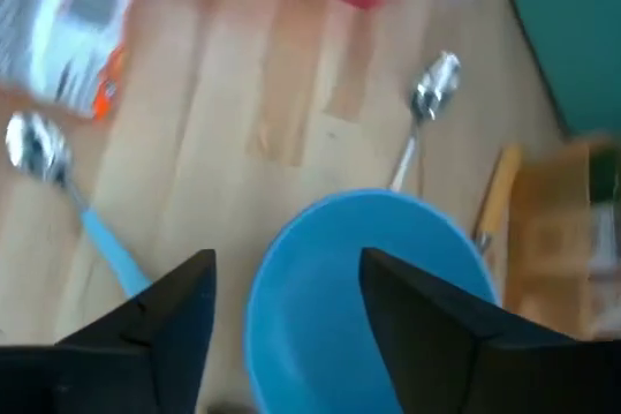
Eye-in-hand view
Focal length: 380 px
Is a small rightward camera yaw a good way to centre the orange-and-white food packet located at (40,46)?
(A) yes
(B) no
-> B
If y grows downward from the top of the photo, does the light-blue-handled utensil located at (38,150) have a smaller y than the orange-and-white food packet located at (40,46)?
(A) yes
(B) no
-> B
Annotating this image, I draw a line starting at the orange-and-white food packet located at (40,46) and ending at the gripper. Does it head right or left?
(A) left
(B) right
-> B
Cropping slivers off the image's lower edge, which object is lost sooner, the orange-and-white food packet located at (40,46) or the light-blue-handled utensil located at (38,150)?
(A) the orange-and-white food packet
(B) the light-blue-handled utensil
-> B
